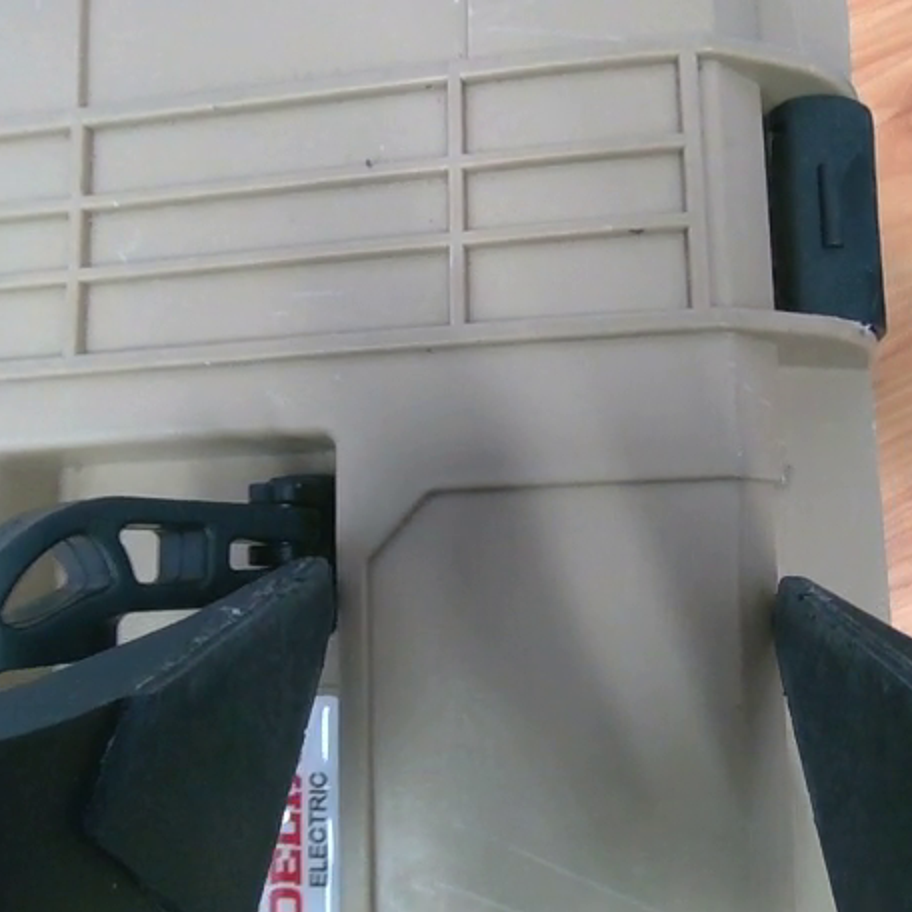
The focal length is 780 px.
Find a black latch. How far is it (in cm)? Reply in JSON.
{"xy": [823, 171], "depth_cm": 16.3}
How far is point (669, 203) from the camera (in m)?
0.15
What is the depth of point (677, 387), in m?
0.15
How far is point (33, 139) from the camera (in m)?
0.17
